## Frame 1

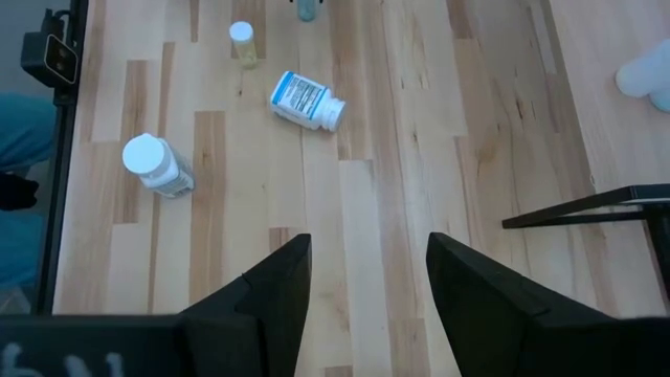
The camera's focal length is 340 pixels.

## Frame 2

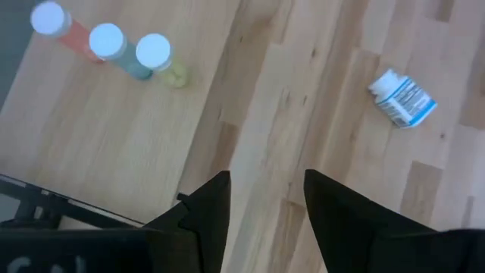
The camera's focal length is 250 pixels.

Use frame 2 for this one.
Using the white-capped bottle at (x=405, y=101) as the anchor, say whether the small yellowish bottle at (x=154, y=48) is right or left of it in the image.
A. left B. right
A. left
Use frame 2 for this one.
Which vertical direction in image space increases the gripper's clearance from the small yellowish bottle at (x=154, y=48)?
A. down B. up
A. down
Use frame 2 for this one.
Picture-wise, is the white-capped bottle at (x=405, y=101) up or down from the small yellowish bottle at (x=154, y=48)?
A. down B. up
A. down
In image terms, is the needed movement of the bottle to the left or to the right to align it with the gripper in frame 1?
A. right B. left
A. right
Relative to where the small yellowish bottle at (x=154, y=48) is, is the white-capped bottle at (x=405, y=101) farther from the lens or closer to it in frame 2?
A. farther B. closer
A. farther
